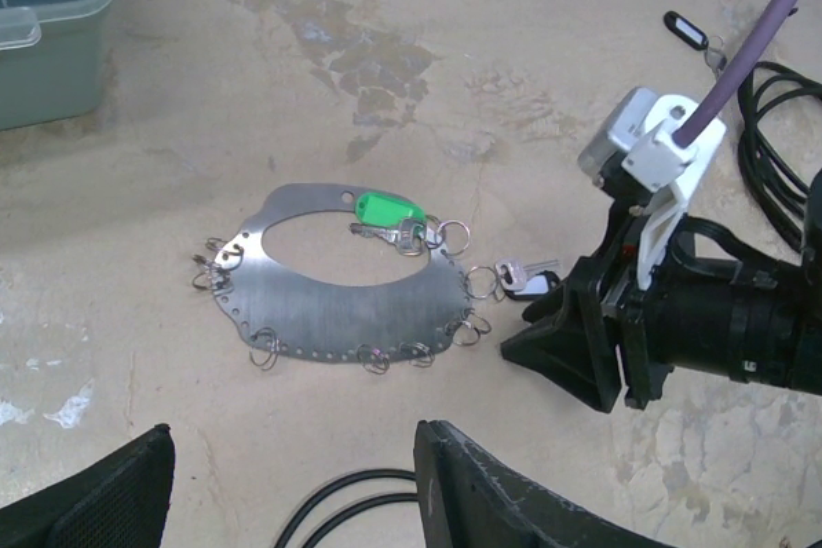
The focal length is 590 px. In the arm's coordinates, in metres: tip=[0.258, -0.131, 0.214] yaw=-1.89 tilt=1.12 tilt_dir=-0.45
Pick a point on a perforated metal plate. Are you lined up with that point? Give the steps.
Perforated metal plate: at (327, 317)
Where the gripper would land if lowered vertically: (221, 463)
Offset right in the picture ≈ 0.061 m
Offset up in the picture ≈ 0.091 m
Picture right, in the arm's axes = (cos(yaw), sin(yaw)) = (cos(-1.89), sin(-1.89)) = (-0.314, -0.949)
Picture up, in the arm's axes = (-sin(yaw), cos(yaw)) = (0.949, -0.314)
Move = offset right × picture right + offset up × picture up = 0.061 × (-0.314, -0.949) + 0.091 × (0.949, -0.314) = (0.067, -0.086) m
Goal = tip + move = (0.258, -0.131) + (0.067, -0.086) = (0.325, -0.217) m
Distance to move = √(0.067² + (-0.086)²) = 0.109 m
Lined up (within 0.02 m)? 0.109 ≥ 0.02, so no
